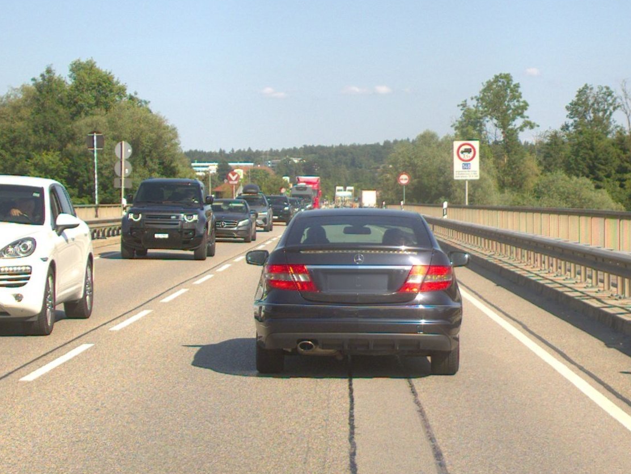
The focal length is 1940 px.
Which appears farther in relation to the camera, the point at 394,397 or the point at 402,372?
the point at 402,372

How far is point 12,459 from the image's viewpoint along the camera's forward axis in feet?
35.4

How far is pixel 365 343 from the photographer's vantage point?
14.8 meters

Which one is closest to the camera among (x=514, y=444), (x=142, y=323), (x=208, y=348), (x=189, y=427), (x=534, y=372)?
(x=514, y=444)

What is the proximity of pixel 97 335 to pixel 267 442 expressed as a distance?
836cm

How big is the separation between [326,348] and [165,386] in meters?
1.27

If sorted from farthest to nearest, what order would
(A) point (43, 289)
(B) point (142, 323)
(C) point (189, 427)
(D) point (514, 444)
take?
(B) point (142, 323) > (A) point (43, 289) > (C) point (189, 427) > (D) point (514, 444)

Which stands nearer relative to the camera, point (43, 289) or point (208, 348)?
point (208, 348)

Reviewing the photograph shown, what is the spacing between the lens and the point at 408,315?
14845 mm

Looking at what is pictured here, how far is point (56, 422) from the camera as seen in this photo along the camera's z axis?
12.4 meters

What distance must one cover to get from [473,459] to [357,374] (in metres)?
5.04

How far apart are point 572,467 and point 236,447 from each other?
202 centimetres

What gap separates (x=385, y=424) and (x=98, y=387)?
2979 mm

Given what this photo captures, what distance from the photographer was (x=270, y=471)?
10.4 meters

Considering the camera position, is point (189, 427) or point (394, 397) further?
point (394, 397)

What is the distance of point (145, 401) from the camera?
45.0 feet

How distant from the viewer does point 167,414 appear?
1294cm

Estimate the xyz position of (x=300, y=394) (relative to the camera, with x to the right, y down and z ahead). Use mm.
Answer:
(-111, 1156, 14371)

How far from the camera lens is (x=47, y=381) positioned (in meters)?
15.1

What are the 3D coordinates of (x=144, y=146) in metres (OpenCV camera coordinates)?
(-5.86, -3.08, 66.90)

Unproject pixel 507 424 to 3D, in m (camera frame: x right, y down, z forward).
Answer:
(1.23, 1.20, 12.49)

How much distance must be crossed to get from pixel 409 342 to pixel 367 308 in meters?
0.49

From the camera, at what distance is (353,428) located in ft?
40.5
